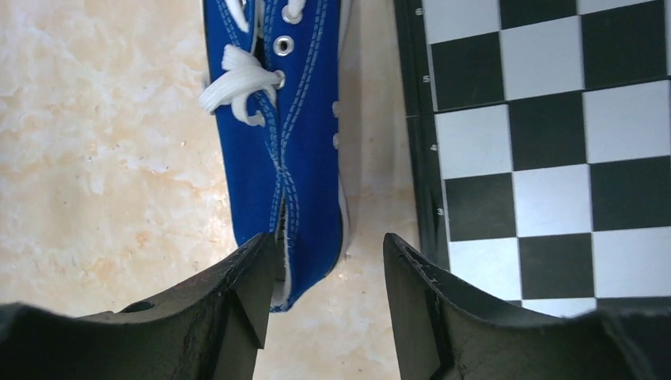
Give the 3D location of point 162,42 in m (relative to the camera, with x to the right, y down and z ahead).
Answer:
(-0.121, -0.105, 0.238)

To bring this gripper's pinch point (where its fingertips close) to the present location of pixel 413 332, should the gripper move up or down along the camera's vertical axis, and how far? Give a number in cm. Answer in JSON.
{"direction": "down", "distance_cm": 1.8}

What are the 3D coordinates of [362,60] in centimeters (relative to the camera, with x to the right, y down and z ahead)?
(1.6, -8.1, 21.0)

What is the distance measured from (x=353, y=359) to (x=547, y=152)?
178 mm

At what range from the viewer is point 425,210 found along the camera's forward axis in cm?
19.3

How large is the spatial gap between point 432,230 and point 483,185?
37 millimetres

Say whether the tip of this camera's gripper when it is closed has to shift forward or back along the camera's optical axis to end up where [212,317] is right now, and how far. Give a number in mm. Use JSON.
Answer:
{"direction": "back", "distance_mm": 75}

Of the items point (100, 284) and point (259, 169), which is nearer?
point (259, 169)

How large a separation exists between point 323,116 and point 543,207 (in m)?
0.12

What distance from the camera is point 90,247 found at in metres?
0.27

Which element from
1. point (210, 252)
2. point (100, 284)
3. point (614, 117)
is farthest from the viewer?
point (100, 284)

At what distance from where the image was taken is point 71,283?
11.05 inches

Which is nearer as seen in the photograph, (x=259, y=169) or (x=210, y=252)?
(x=259, y=169)

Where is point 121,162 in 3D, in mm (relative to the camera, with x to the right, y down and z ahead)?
(-162, -22, 256)

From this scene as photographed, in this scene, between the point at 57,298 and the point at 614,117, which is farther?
the point at 57,298

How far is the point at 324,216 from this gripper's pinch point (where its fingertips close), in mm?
31

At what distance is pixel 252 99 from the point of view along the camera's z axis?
0.17 meters

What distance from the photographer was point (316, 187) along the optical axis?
173 millimetres

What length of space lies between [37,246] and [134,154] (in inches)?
5.04

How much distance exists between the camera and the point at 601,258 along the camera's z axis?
0.17m

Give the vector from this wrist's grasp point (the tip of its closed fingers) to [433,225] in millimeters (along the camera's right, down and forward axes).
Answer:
(59, -2, 44)

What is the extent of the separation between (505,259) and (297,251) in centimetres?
11.3

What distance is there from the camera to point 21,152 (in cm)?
27.6

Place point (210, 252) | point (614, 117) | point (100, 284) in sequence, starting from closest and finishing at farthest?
point (614, 117) < point (210, 252) < point (100, 284)

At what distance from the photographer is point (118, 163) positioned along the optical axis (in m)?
0.26

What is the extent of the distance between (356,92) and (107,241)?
0.23m

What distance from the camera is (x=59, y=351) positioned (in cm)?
3.7
